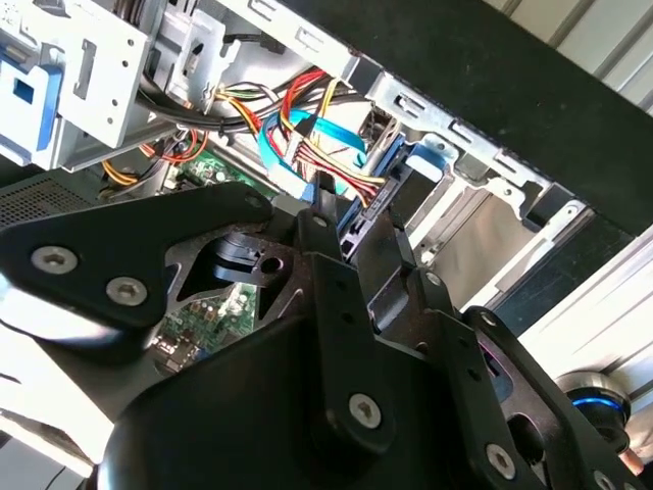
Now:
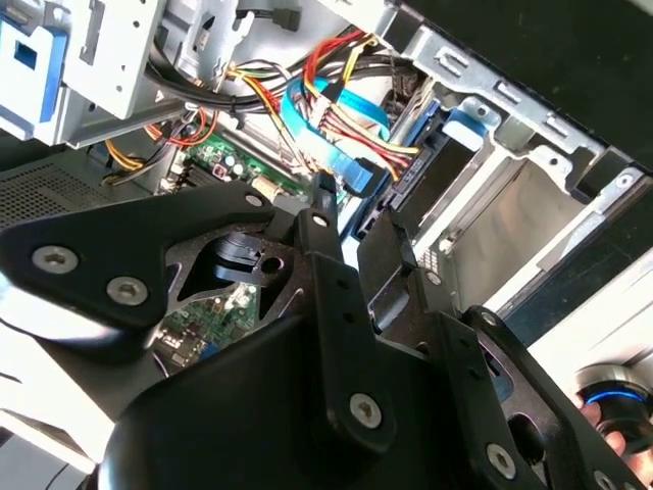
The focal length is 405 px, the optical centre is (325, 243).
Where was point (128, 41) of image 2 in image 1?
[118, 78]
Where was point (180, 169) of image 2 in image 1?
[172, 184]
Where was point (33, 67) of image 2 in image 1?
[30, 102]
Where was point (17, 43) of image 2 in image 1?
[16, 80]
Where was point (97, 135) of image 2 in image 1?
[91, 158]
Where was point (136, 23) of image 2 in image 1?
[125, 63]
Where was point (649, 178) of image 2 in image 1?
[590, 210]
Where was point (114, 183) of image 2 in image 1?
[110, 196]
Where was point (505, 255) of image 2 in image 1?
[478, 271]
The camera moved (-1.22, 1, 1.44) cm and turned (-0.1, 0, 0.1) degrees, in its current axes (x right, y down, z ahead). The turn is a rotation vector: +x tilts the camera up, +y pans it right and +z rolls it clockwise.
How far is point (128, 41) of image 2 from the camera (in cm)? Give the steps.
Match in image 1: (118, 78)
Lens distortion: small
Corrected for the turn = (118, 78) rotated by (0.1, 0, -0.1) degrees = (118, 78)
Parallax in y = 78 - 41 = 37 px
Pixels from centre = 78 - 243 = -165 px
Depth = (focal length * move down - pixels from centre * move ahead) / parallax = (405 * 1 - (-165) * 1.44) / 37 = (405 - (-237.6)) / 37 = 642.6 / 37 = 17.4 cm
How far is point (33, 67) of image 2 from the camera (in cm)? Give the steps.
Match in image 1: (30, 102)
Lens distortion: small
Corrected for the turn = (30, 102) rotated by (0.1, 0, -0.1) degrees = (30, 102)
Parallax in y = 102 - 67 = 35 px
Pixels from centre = 102 - 243 = -141 px
Depth = (focal length * move down - pixels from centre * move ahead) / parallax = (405 * 1 - (-141) * 1.44) / 35 = (405 - (-203.04)) / 35 = 608.04 / 35 = 17.4 cm
